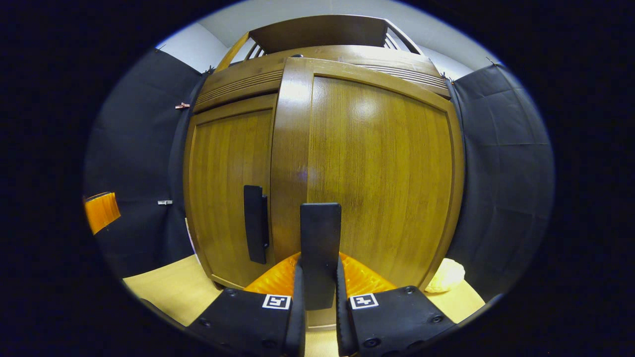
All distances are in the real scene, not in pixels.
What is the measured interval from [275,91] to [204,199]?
26.5 cm

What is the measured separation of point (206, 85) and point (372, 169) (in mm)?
437

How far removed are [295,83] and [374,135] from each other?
0.104m

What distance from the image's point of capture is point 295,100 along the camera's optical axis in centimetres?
13.1

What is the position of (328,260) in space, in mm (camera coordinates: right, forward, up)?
(8, 107, -67)

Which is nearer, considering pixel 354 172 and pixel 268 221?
pixel 354 172

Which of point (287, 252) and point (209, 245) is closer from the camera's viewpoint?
point (287, 252)

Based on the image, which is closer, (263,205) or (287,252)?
(287,252)

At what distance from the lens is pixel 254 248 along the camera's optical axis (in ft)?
0.691

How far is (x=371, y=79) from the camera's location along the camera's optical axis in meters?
0.141

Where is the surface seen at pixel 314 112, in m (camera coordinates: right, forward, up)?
(-0.004, 0.142, 0.078)

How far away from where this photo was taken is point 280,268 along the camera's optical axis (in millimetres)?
102

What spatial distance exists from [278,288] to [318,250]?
44 millimetres

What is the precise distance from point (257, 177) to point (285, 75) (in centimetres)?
17.2

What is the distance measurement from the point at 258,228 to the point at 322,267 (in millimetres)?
133

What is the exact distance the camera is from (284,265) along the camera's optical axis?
0.108 metres

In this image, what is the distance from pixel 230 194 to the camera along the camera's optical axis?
0.245 metres

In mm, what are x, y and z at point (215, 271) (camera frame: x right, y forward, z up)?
(-268, 285, -263)

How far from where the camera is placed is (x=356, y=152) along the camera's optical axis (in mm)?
155

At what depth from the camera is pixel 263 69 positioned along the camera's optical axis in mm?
227

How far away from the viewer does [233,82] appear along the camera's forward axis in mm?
236
